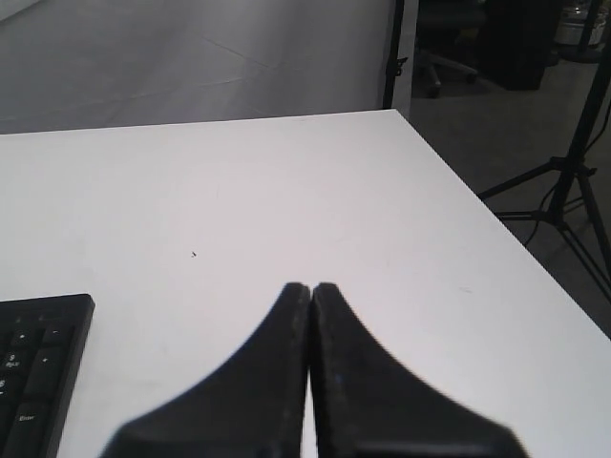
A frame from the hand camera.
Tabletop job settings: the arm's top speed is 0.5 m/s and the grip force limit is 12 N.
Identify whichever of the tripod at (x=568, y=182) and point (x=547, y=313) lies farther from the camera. the tripod at (x=568, y=182)
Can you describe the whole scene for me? A mostly bare white tabletop fills the view, with a black object with keys at the left edge and the dark gripper at the bottom. Beyond the table are a grey surface at the back, a dark floor and a black stand with spread legs on the right.
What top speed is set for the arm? 0.5 m/s
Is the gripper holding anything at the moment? No, the dark gripper doesn't appear to be holding anything.
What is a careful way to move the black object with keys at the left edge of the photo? Grip it gently by its outer edges and avoid pressing down on the keys.
